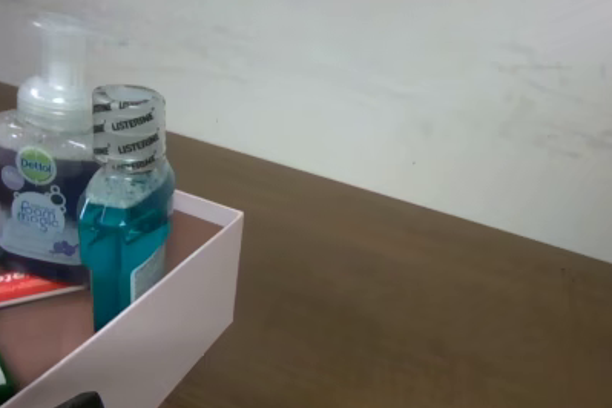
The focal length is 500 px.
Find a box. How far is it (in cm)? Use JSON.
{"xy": [128, 362], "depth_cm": 24.0}
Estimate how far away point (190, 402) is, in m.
0.30
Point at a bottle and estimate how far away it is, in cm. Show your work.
Position in the image: (128, 200)
Endpoints: (80, 205), (170, 213)
Size in the image = √((170 − 80)² + (213 − 205)²) = 90 px
True size ≈ 4.2 cm
Depth = focal length × true size / size in the image = 500 × 4.2 / 90 = 23.3 cm
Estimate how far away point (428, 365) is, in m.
0.37
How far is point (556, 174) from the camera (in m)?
0.57
